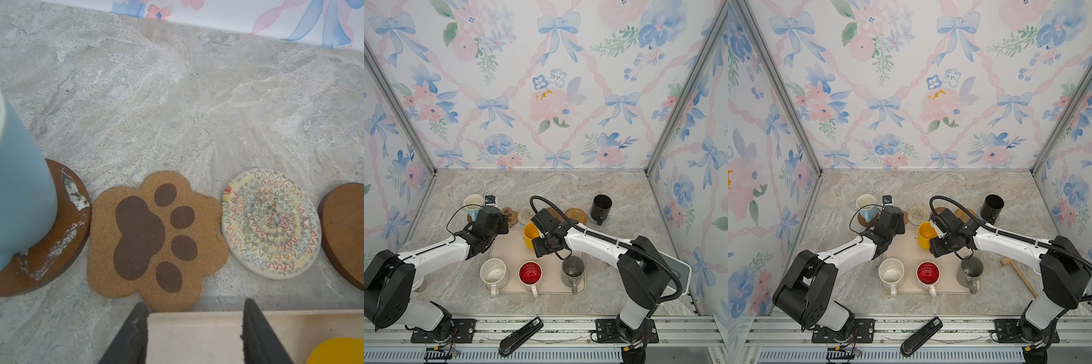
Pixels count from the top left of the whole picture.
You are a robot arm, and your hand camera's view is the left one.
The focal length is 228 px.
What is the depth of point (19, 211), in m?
0.13
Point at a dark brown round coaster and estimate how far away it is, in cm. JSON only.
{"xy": [61, 253], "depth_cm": 17.9}
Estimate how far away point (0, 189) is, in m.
0.11
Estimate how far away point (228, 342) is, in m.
0.18
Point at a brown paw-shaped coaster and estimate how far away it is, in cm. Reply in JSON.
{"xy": [153, 238], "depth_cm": 20.0}
